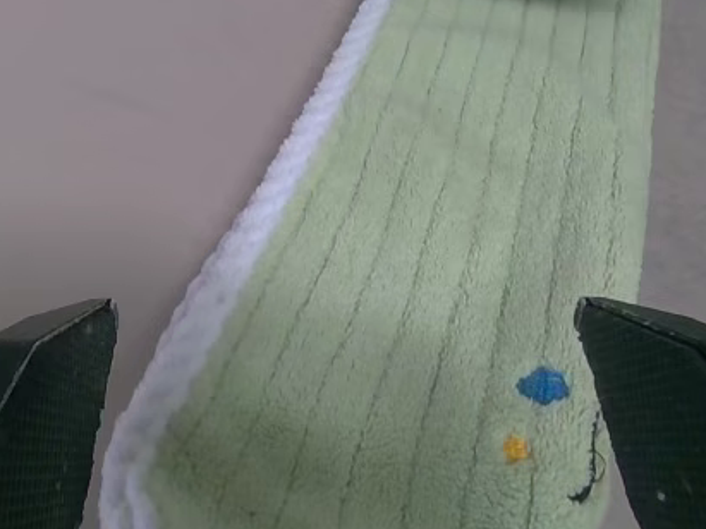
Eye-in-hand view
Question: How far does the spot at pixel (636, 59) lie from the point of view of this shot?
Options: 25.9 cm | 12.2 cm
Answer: 25.9 cm

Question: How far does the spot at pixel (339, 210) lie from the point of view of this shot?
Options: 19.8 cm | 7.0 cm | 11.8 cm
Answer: 19.8 cm

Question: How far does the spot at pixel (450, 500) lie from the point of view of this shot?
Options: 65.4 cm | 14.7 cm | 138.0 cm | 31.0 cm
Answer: 14.7 cm

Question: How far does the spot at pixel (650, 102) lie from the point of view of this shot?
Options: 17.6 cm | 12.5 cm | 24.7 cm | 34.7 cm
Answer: 24.7 cm

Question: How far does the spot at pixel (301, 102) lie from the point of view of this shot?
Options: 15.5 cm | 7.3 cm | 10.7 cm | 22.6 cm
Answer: 22.6 cm

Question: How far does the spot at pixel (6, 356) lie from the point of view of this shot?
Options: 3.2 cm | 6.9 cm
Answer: 6.9 cm

